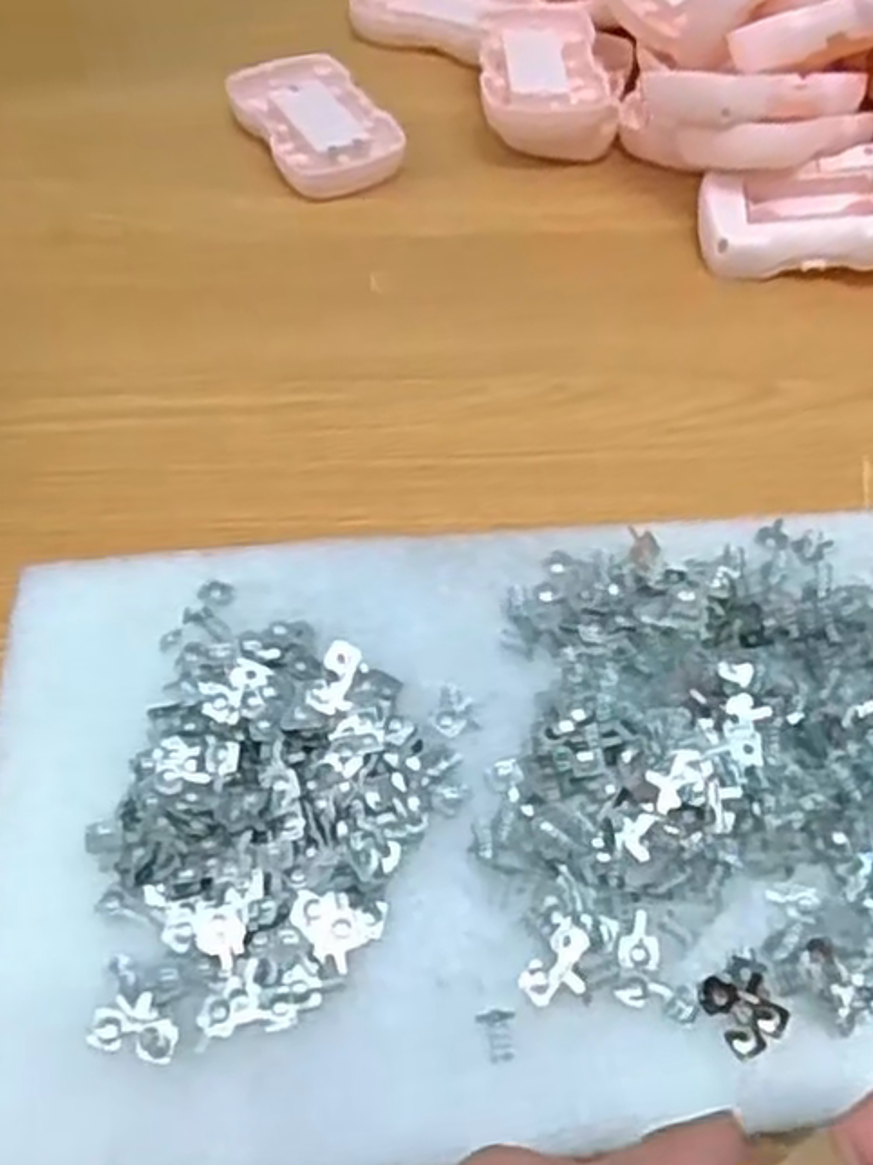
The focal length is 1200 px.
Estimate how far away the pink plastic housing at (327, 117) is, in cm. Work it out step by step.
Opposite edges: (268, 61), (370, 188)
True size ≈ 7.3 cm
Apparent size = √((370 − 268)² + (188 − 61)²) = 163 px
Distance from the camera = focal length × true size / apparent size = 1200 × 7.3 / 163 = 53.7 cm
